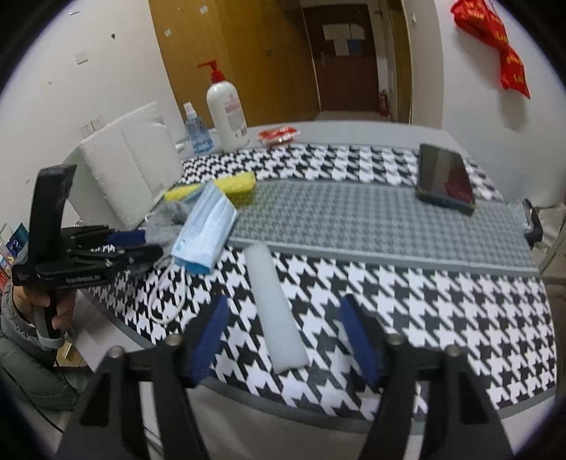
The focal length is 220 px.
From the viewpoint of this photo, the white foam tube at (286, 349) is 5 inches away.
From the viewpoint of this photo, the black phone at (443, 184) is 8 inches away.
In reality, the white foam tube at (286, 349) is 1 inch wide.
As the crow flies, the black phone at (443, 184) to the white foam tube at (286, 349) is 10 inches.
